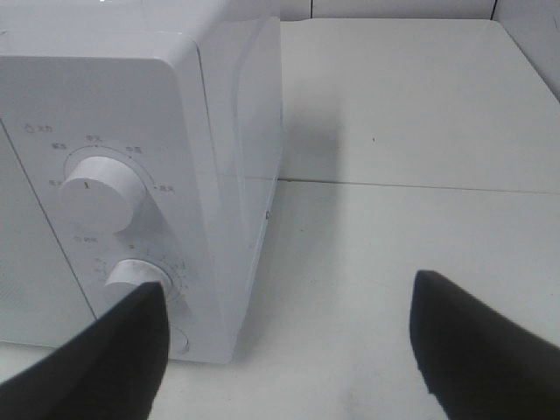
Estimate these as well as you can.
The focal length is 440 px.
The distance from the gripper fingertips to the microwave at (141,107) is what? Roughly 123 mm
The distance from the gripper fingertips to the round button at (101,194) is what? Roughly 133 mm
